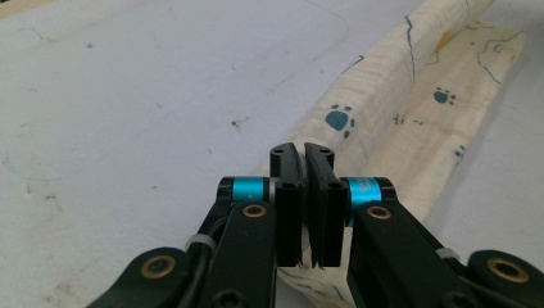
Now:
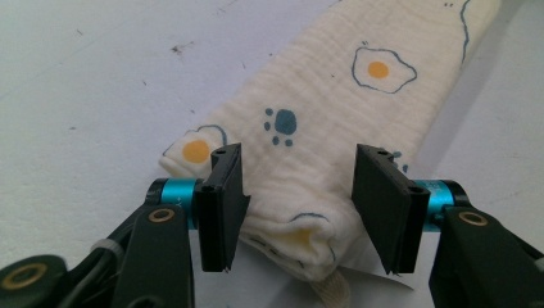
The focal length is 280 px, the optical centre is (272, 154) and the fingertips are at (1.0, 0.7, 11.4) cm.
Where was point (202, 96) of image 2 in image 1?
[255, 165]
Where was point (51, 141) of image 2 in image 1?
[138, 197]
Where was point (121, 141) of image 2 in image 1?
[192, 201]
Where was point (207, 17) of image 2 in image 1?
[259, 95]
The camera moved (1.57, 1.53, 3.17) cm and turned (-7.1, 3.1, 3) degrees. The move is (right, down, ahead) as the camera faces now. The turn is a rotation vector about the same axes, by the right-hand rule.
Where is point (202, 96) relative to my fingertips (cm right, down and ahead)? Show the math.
Same point in image 1: (255, 165)
Lens distortion: small
Without the rotation = (255, 165) rotated by (7.1, -3.1, -3) degrees = (239, 132)
Disparity in x = 239 - 202 = 37 px
Pixels from centre = 239 - 272 = -33 px
Depth = (focal length * move right - pixels from centre * move ahead) / disparity = (280 * 1.57 - (-33) * 3.17) / 37 = (439.6 - (-104.61)) / 37 = 544.21 / 37 = 14.7 cm
Right of the camera = (x - centre x) * depth / focal length = (202 - 272) * 14.7 / 280 = -3.7 cm
Down from the camera = (y - centre y) * depth / focal length = (96 - 154) * 14.7 / 280 = -3.0 cm
Offset = (right, down, depth) - fingertips = (-3.7, -3.0, 14.7) - (1.0, 0.7, 11.4) = (-4.7, -3.7, 3.3) cm
Would the fingertips close on that exact spot? no
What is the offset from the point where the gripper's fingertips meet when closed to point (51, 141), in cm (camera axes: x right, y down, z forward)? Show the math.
Same point in image 1: (138, 197)
Lens distortion: small
Without the rotation = (138, 197) rotated by (7.1, -3.1, -3) degrees = (122, 170)
Disparity in x = 122 - 51 = 71 px
Pixels from centre = 122 - 272 = -150 px
Depth = (focal length * move right - pixels from centre * move ahead) / disparity = (280 * 1.57 - (-150) * 3.17) / 71 = (439.6 - (-475.5)) / 71 = 915.1 / 71 = 12.9 cm
Right of the camera = (x - centre x) * depth / focal length = (51 - 272) * 12.9 / 280 = -10.2 cm
Down from the camera = (y - centre y) * depth / focal length = (141 - 154) * 12.9 / 280 = -0.6 cm
Offset = (right, down, depth) - fingertips = (-10.2, -0.6, 12.9) - (1.0, 0.7, 11.4) = (-11.2, -1.3, 1.5) cm
Would the fingertips close on that exact spot? no
